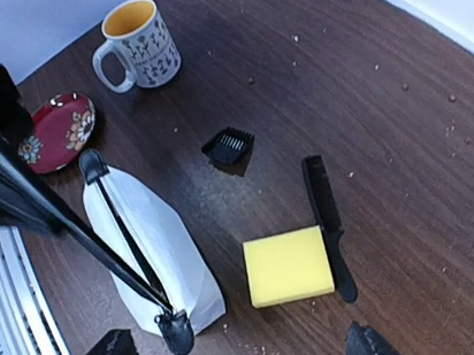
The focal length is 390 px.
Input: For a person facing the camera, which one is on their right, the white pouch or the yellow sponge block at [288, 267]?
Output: the white pouch
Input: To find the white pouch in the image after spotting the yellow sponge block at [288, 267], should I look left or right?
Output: left
